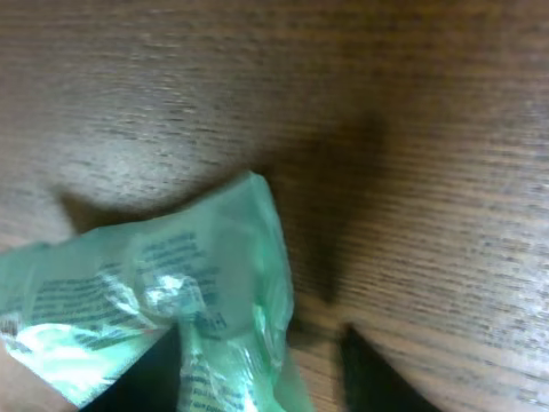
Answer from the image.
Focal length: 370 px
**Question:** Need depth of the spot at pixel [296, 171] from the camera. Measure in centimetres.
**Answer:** 8.5 cm

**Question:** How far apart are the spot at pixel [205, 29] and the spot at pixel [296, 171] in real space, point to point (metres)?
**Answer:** 0.036 m

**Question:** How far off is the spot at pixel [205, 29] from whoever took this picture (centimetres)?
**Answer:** 7.5 cm

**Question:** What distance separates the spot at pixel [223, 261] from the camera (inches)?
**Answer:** 3.4 in

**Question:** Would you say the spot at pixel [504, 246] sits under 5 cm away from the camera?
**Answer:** nope

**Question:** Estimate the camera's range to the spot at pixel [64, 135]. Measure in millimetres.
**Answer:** 108 mm

